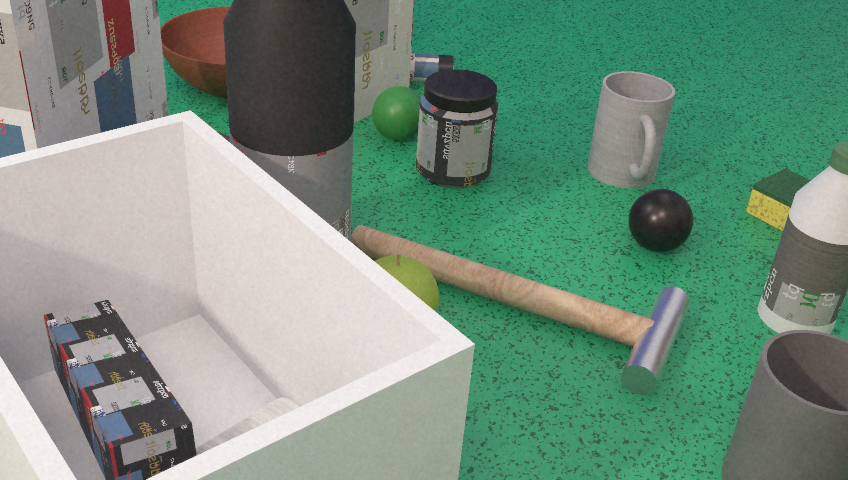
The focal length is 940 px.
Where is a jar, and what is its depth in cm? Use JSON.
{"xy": [456, 128], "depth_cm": 87.4}
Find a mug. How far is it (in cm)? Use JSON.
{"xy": [630, 129], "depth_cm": 90.5}
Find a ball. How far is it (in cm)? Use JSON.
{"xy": [397, 113], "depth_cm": 95.5}
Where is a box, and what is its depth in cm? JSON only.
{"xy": [117, 394], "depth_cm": 51.1}
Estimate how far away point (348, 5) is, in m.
0.932
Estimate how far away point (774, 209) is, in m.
0.887
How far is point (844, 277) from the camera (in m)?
0.722
